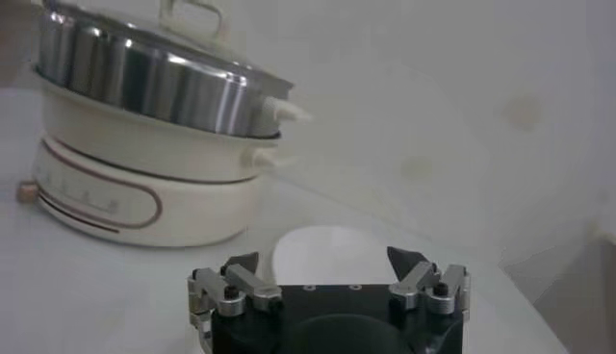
<question>Of the point at 76,44 and the point at 353,243, which sits deeper in the scene?</question>
<answer>The more distant is the point at 353,243.</answer>
<question>Of the point at 358,225 and the point at 175,190, which sits deeper in the scene?</question>
<answer>The more distant is the point at 358,225.</answer>
<question>Of the point at 432,134 and the point at 133,311, which sits deeper in the scene?</question>
<answer>The more distant is the point at 432,134.</answer>
<question>Work out how far the point at 502,181 is from the camera's viewpoint. No need to be exact.</question>
<answer>670 millimetres or so.</answer>
<question>Distance between the point at 432,134 and the point at 133,311 please
No need to be exact.</question>
<answer>Just about 620 millimetres.</answer>
<question>what's the real distance the point at 502,181 to the point at 353,243
No need to be exact.</question>
<answer>Best guess: 388 millimetres.</answer>
